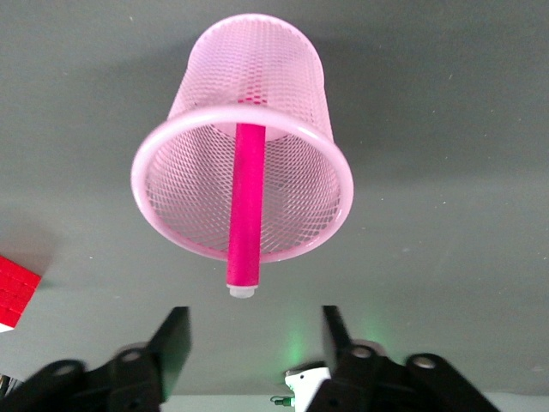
Q: Give an estimate of the distance between the spot at pixel x=198, y=366 and the spot at pixel x=39, y=30. Use centimeters. Just the number.
A: 58.7
Q: Could you check if the spot at pixel x=104, y=330 is closer to the camera than 33 centimetres? Reply YES or NO.
A: NO
Q: Which one is more distant from the lens: the spot at pixel x=357, y=171 or the spot at pixel x=198, y=366?
A: spot at pixel x=198, y=366
Q: Depth to the spot at pixel x=165, y=16, please. Use centimeters. Just the number.
A: 17.2
Q: does the spot at pixel x=39, y=30 sit closer to the lens than the spot at pixel x=521, y=99 does
Reply YES or NO.
A: YES
Q: distance camera the spot at pixel x=441, y=303
Use centimeters. Just the number.
A: 41.2
Q: The spot at pixel x=104, y=330 is how far from the spot at pixel x=357, y=171? Use centimeters. Just the number.
A: 44.5
